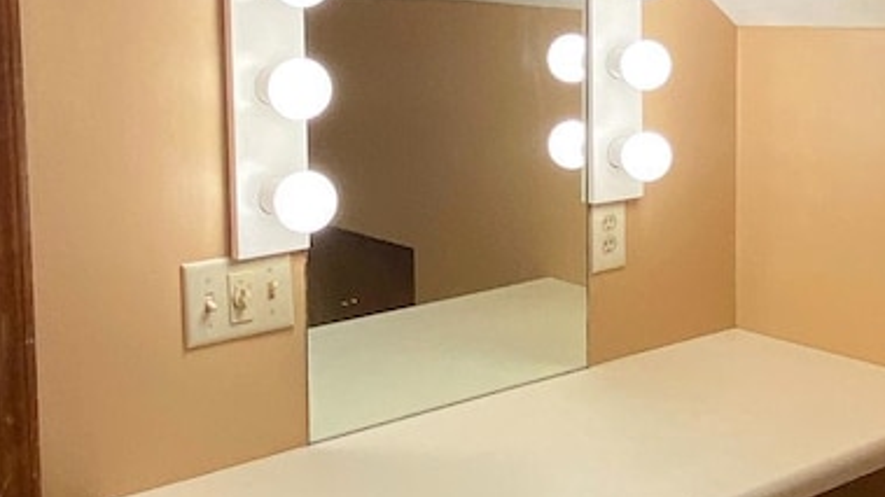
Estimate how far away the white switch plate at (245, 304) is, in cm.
176.7
